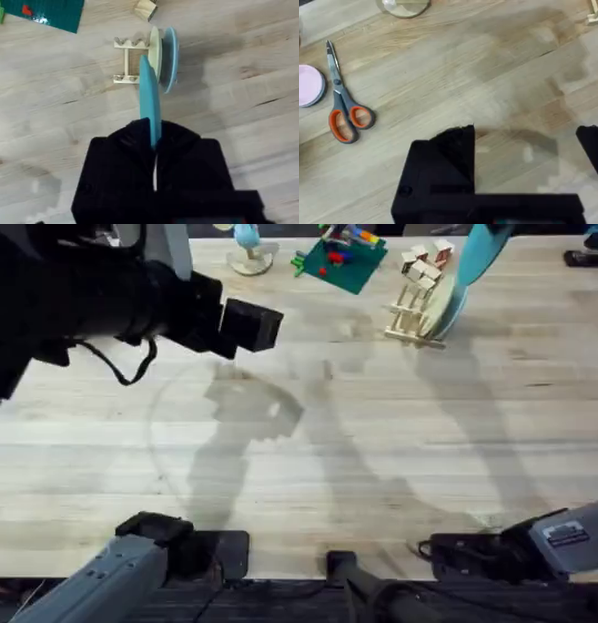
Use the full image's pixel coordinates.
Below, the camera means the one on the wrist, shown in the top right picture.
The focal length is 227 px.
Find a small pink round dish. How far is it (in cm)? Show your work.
Location: (301, 85)
Endpoints: (302, 65), (302, 106)
Size in the image = 106 - 65 = 41 px
True size ≈ 8.0 cm
Depth = focal length · true size / size in the image = 227 · 8.0 / 41 = 44.3 cm
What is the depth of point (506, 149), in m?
0.41
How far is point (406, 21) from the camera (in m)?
0.46
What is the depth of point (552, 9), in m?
0.46
